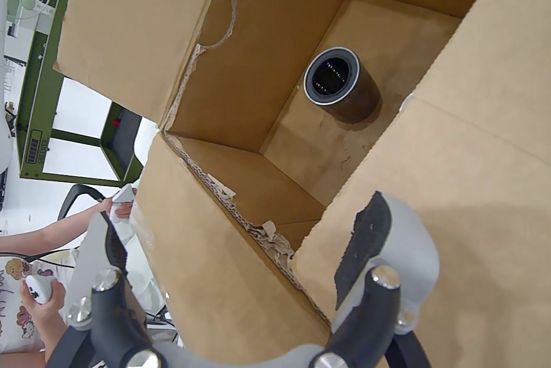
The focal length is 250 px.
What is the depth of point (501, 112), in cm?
8.1
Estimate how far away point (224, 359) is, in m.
0.18
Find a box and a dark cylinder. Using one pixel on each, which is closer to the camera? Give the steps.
Box: at (485, 151), depth ≈ 8.4 cm
Dark cylinder: at (348, 91), depth ≈ 20.6 cm
Depths: 8.4 < 20.6
Answer: box
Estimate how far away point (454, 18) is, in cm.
20.5
